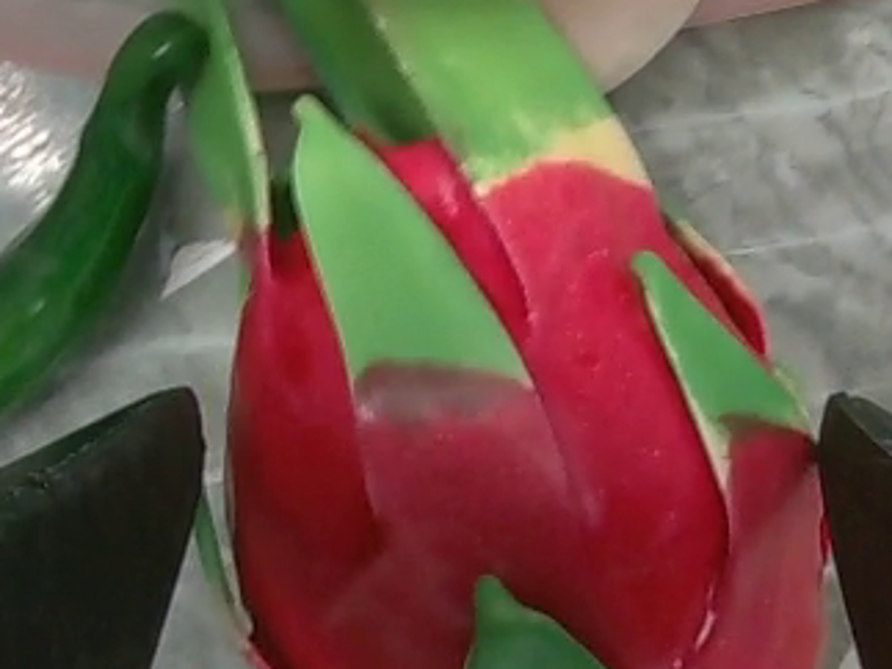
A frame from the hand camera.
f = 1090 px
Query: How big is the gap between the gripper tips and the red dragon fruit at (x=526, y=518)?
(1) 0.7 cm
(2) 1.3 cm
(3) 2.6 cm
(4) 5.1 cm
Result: (3) 2.6 cm
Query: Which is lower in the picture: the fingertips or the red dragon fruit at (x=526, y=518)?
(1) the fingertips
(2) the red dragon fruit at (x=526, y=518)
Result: (2) the red dragon fruit at (x=526, y=518)
